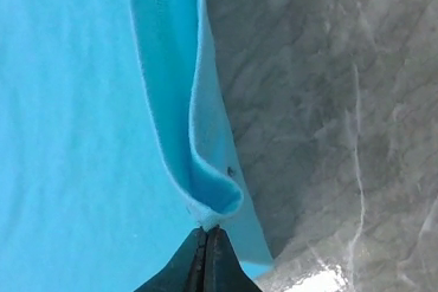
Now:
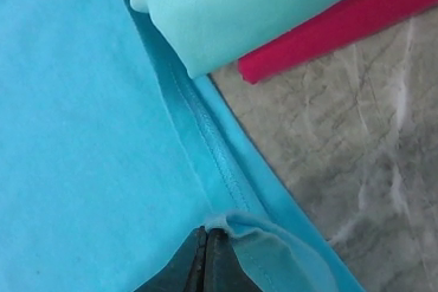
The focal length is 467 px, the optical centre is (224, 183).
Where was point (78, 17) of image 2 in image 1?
out of view
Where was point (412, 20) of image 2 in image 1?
out of view
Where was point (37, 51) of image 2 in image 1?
out of view
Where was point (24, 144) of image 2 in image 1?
out of view
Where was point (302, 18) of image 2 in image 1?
out of view
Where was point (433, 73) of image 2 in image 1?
out of view
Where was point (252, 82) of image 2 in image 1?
out of view
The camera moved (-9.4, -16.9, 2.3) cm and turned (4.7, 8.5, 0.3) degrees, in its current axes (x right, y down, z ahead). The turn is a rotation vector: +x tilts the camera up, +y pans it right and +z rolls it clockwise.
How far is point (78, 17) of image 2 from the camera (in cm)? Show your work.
In image 1: out of view, so can't triangulate
Depth by eye ~ 23.4 cm
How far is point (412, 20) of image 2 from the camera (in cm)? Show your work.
In image 1: out of view, so can't triangulate
Depth by eye ~ 20.5 cm
